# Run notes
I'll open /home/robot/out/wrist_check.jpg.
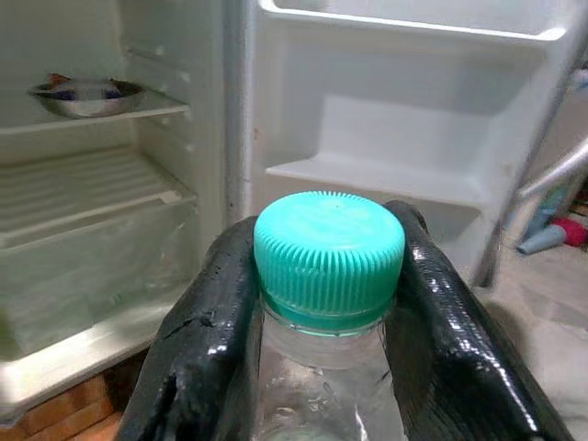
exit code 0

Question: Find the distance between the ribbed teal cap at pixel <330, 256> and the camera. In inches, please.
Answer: 2.5 inches

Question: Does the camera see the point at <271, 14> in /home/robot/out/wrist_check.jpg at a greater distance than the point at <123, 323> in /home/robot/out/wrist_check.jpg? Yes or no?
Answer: no

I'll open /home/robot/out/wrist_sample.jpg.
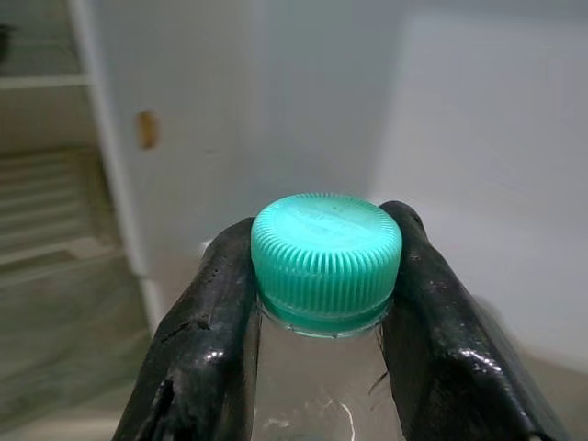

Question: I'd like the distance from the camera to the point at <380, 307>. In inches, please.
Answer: 2.8 inches

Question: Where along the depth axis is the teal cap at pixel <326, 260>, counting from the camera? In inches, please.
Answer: 2.6 inches

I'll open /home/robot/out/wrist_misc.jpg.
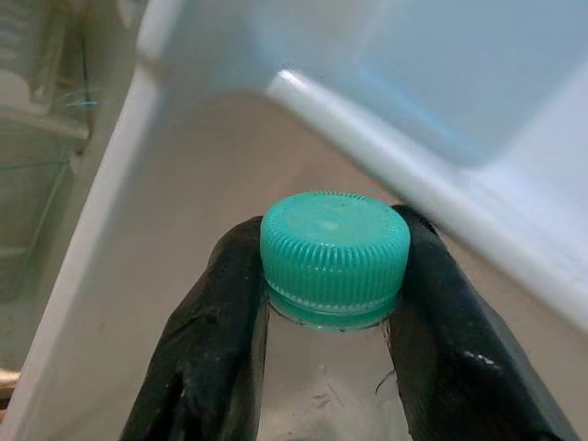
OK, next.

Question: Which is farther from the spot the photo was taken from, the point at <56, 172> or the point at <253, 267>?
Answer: the point at <56, 172>

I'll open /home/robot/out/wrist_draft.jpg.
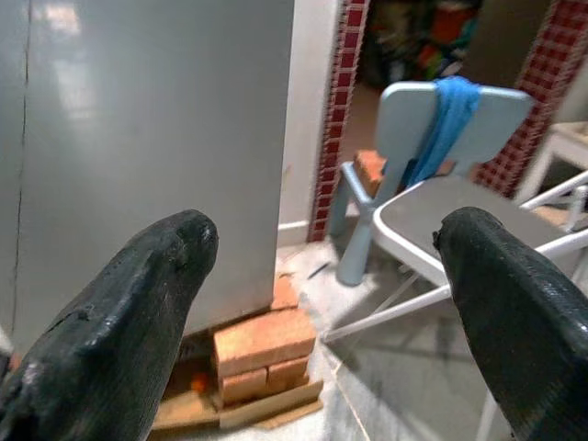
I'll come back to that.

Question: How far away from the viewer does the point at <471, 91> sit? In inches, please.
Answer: 33.1 inches

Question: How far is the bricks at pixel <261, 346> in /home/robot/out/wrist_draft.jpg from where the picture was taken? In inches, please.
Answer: 31.1 inches

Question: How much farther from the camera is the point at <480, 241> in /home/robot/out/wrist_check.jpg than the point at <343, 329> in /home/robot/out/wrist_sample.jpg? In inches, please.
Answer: 17.1 inches

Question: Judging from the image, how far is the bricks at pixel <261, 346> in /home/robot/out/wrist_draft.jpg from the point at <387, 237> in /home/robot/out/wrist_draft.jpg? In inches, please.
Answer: 14.0 inches

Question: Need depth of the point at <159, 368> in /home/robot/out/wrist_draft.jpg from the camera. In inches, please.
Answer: 2.9 inches

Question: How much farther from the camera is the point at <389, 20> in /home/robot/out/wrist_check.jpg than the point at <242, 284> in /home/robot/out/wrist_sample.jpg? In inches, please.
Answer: 14.3 inches

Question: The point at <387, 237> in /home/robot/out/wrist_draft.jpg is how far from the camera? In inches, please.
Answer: 29.8 inches

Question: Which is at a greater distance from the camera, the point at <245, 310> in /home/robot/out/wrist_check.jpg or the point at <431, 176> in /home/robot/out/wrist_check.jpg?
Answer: the point at <431, 176> in /home/robot/out/wrist_check.jpg

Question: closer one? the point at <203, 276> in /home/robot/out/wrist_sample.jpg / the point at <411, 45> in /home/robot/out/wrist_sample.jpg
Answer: the point at <203, 276> in /home/robot/out/wrist_sample.jpg

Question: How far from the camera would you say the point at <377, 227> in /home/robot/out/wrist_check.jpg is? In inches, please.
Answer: 2.9 inches

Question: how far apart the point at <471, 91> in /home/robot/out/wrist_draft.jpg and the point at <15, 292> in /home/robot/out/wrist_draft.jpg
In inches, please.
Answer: 38.0 inches

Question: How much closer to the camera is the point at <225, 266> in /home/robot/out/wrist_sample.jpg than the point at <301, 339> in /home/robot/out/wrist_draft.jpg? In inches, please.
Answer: 29.1 inches

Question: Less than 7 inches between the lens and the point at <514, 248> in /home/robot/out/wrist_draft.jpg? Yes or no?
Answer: yes

